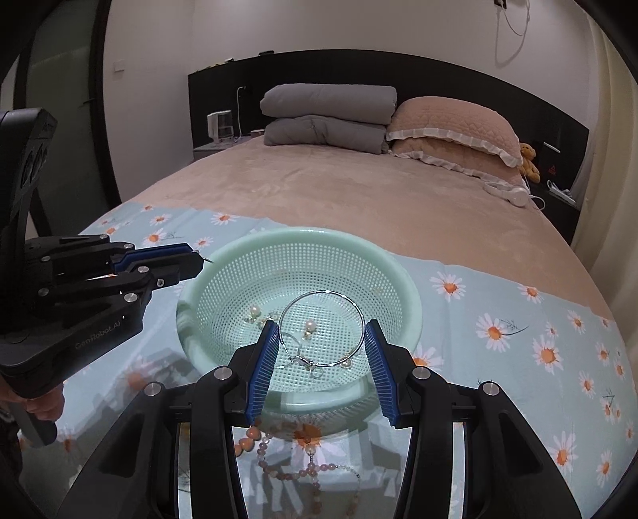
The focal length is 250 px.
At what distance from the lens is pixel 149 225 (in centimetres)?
45.8

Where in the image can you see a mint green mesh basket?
[303,232]

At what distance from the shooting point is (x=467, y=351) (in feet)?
0.769

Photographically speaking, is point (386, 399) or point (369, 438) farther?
point (369, 438)

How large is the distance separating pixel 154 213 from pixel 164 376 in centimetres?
47.4

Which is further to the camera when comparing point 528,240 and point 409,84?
point 409,84

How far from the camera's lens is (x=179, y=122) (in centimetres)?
156.9

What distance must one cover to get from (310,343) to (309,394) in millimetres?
118

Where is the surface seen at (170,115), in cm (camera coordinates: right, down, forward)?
(-121.0, -123.3, 146.1)

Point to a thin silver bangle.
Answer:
[323, 292]

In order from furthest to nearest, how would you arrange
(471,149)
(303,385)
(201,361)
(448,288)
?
(471,149) → (448,288) → (303,385) → (201,361)

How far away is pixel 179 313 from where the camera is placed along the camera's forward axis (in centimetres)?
17.3

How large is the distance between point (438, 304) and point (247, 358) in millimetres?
280

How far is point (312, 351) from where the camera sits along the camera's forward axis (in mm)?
240

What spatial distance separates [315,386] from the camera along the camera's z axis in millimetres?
209

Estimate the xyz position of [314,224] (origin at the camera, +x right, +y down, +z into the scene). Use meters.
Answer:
(-0.008, -0.075, 0.451)

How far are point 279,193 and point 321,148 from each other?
0.607 m

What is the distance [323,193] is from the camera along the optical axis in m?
0.580

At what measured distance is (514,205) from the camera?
657mm
